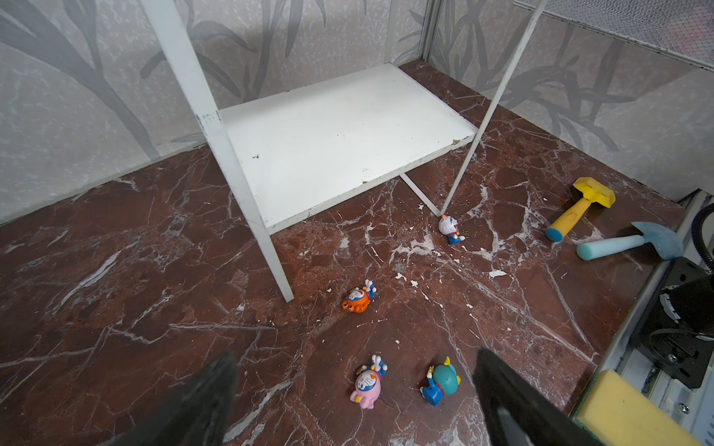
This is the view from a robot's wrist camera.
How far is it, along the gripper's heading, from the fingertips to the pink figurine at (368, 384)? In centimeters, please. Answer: 11.2cm
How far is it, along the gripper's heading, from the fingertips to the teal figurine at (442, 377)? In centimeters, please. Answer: 12.1cm
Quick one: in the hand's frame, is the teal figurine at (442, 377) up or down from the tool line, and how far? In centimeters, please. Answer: down by 19.2cm
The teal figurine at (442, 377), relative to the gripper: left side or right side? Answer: right
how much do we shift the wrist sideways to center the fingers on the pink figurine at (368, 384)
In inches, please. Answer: right by 0.6in
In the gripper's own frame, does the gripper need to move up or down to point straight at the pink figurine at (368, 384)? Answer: down
